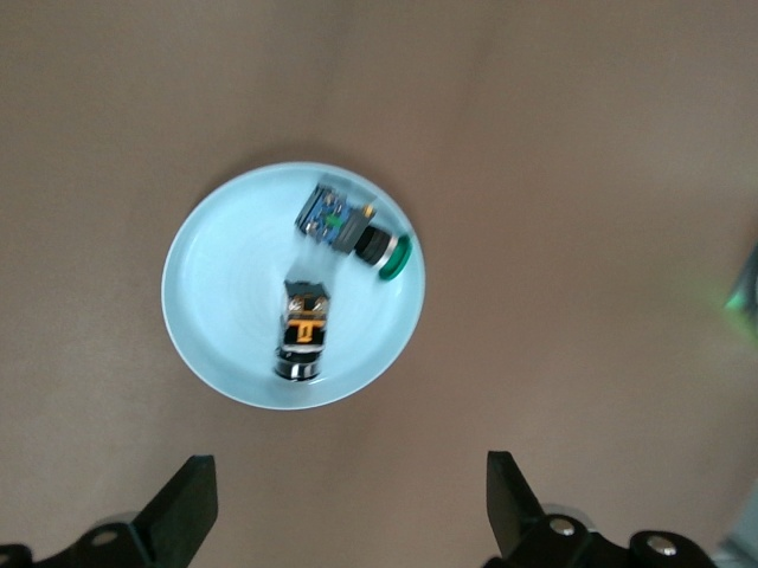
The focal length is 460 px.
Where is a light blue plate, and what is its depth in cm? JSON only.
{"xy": [238, 245], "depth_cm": 31.7}
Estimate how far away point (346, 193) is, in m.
0.320
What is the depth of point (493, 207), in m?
0.371
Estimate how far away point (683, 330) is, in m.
0.485
